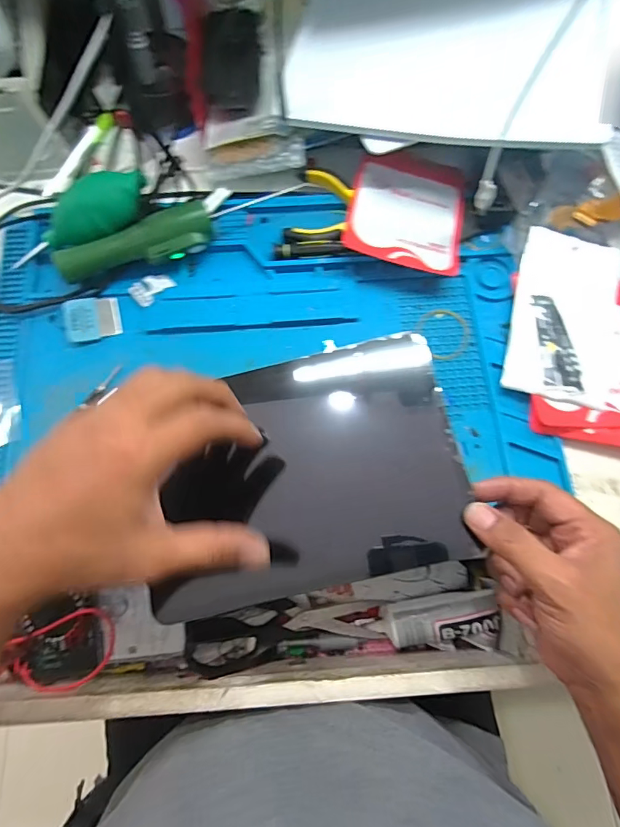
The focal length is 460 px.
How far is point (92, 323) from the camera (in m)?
0.400
